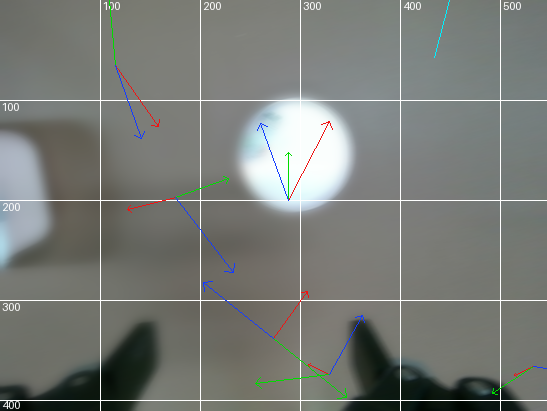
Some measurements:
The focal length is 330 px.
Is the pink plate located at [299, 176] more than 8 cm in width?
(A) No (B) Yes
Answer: B
